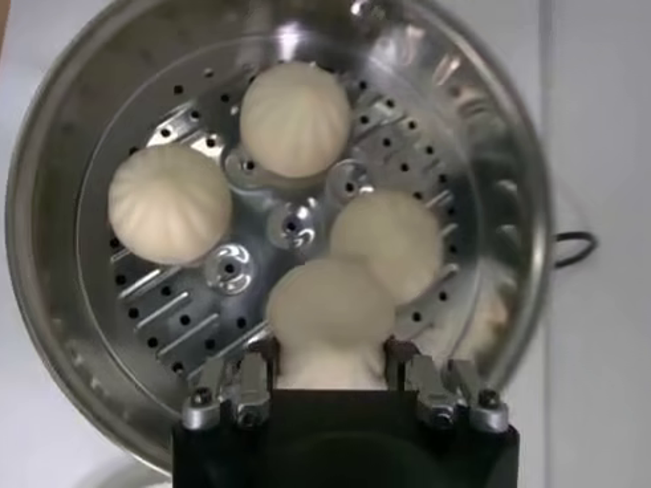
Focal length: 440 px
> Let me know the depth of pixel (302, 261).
0.302 m
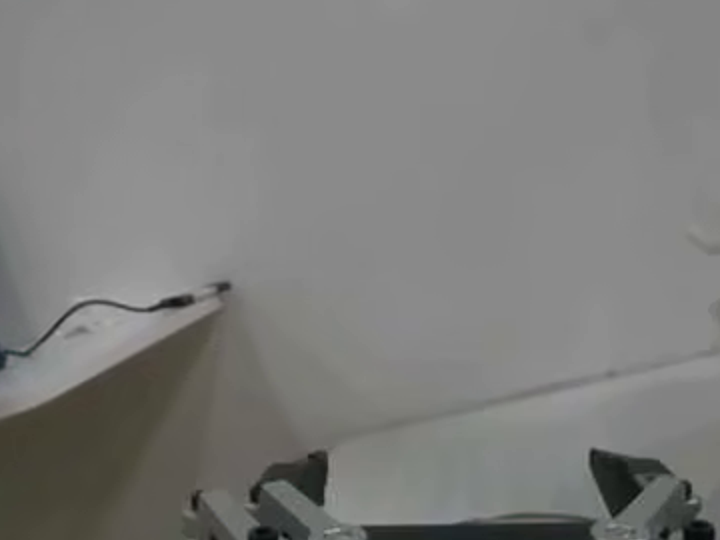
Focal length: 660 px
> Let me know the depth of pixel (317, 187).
0.768 m
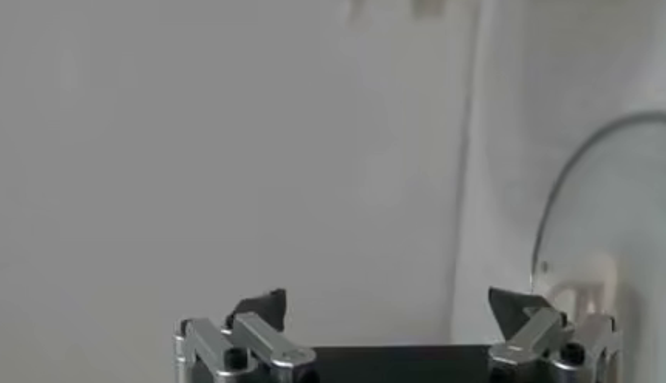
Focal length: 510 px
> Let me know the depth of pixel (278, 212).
0.709 m
